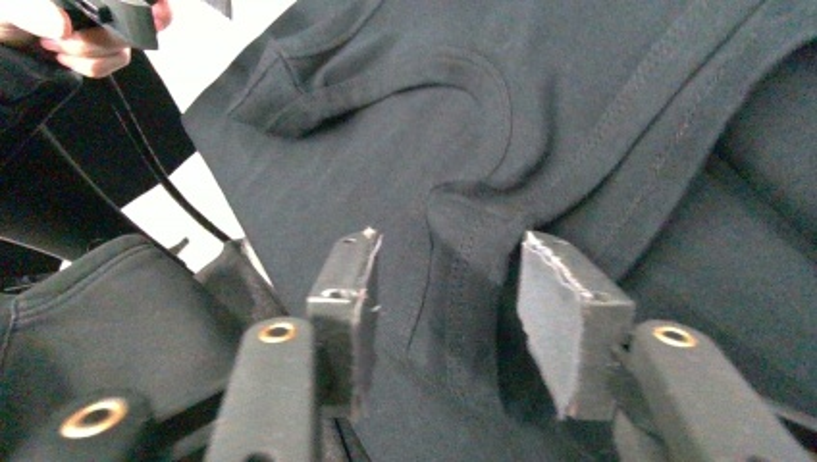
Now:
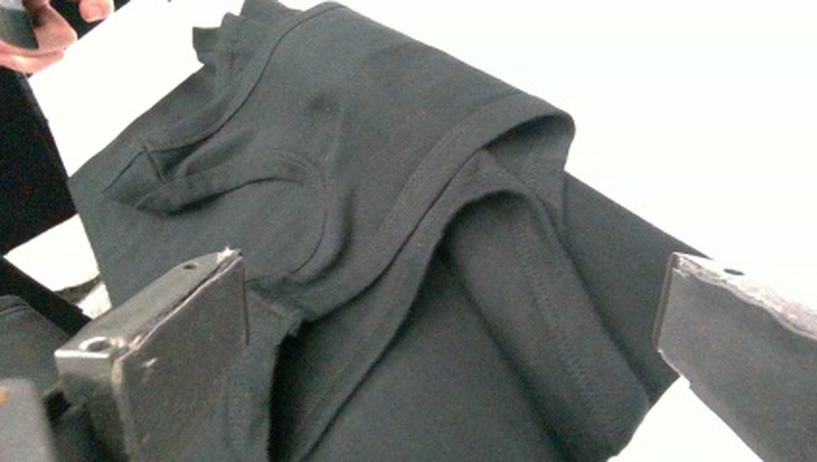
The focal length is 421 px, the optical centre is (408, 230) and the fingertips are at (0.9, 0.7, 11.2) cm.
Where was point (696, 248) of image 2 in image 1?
out of view
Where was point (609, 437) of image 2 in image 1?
out of view
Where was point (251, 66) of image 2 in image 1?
out of view
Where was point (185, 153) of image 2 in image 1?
[321, 61]
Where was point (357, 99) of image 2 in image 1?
out of view
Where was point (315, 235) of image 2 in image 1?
[499, 139]
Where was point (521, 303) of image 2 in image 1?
out of view
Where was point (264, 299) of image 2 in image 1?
[474, 200]
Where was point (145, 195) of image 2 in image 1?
[280, 110]
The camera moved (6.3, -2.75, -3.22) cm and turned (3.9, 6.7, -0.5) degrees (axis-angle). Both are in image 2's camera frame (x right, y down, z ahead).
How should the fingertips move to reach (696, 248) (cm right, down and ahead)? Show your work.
Same point in image 1: out of view, so can't triangulate
Depth: about 15.4 cm
Right of the camera: about 10.7 cm
Down from the camera: about 0.6 cm
Offset = (right, down, depth) - fingertips = (10.7, 0.6, 15.4) - (0.9, 0.7, 11.2) = (9.8, -0.1, 4.2) cm
Between the fingers? no
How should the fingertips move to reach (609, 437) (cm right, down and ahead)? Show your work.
Same point in image 1: out of view, so can't triangulate
Depth: about 12.8 cm
Right of the camera = (x - centre x) * depth / focal length = (609 - 408) * 12.8 / 421 = 6.1 cm
Down from the camera = (y - centre y) * depth / focal length = (437 - 230) * 12.8 / 421 = 6.3 cm
Offset = (right, down, depth) - fingertips = (6.1, 6.3, 12.8) - (0.9, 0.7, 11.2) = (5.2, 5.6, 1.6) cm
Between the fingers? no
